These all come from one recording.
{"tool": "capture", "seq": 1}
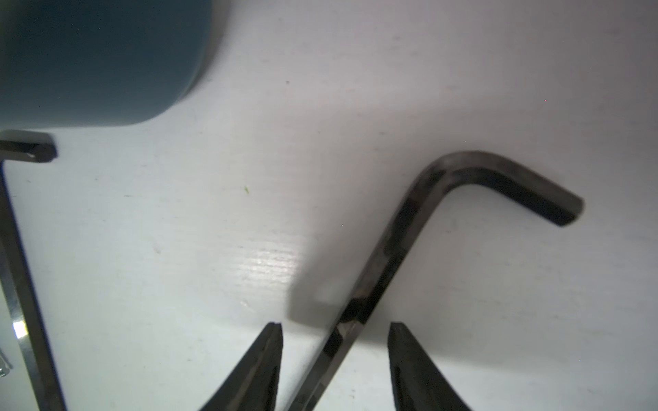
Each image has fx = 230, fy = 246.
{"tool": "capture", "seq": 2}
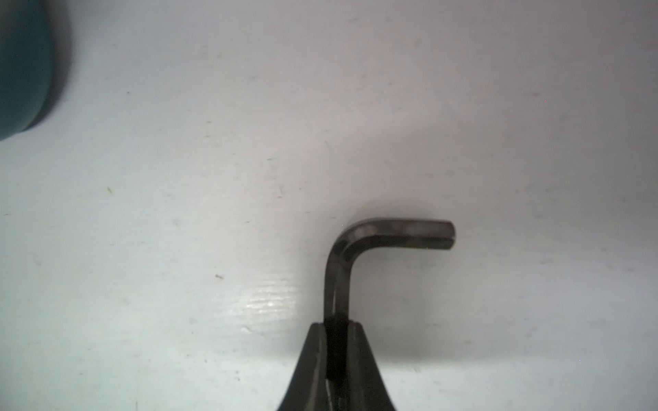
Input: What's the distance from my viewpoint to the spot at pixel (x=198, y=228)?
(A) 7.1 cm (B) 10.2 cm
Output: B
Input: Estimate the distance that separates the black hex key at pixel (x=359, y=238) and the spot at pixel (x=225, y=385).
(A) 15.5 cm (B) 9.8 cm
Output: B
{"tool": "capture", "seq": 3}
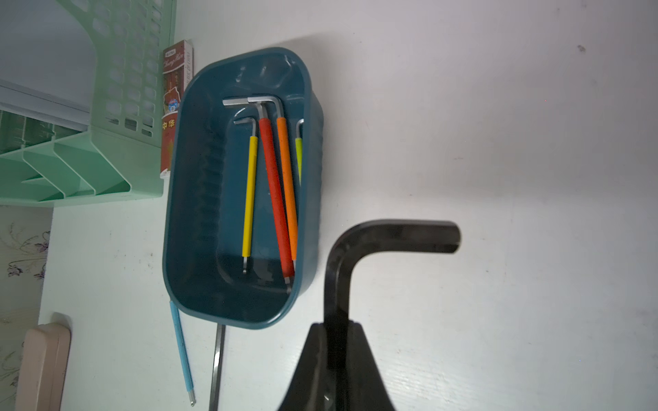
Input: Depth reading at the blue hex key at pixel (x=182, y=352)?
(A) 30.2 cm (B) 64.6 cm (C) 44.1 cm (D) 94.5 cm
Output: A
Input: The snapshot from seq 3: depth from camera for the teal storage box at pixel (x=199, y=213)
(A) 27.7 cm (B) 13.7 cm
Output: A
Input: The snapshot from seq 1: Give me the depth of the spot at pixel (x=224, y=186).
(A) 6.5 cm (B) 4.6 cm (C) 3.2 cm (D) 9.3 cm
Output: D
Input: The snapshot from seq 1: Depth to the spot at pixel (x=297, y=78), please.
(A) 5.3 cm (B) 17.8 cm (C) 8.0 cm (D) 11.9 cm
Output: C
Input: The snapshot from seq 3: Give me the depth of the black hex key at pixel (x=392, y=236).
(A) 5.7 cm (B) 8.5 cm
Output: B
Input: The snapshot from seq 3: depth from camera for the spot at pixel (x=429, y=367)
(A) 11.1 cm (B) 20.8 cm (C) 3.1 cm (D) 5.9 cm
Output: B
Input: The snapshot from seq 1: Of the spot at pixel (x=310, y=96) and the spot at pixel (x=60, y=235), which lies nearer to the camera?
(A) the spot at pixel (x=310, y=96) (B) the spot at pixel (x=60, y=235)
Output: A
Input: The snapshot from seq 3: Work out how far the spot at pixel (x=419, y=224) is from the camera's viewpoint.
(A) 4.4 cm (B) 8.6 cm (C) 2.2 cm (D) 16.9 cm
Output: B
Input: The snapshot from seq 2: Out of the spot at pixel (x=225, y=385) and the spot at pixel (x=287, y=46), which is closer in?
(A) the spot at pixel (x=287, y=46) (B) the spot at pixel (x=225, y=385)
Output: A
